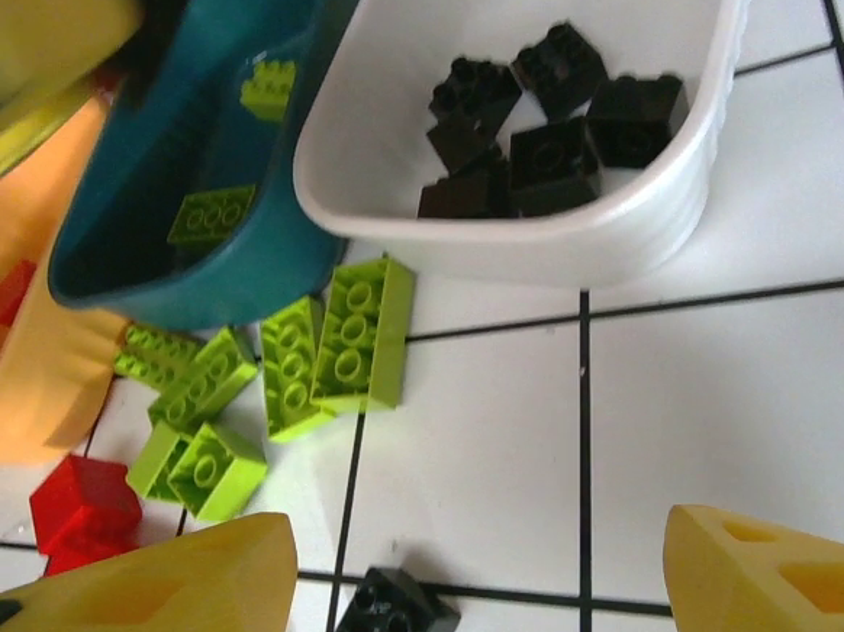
Projected onto the approach axis, the distance from the fingertips to the lime brick at (363, 345) comes to one hundred forty-seven millimetres.
For a straight-on approach to the white tray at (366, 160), shift the end effector forty-seven millimetres left and twenty-five millimetres up.
In the photo, the lime brick at (363, 345) is found to the left of the gripper.
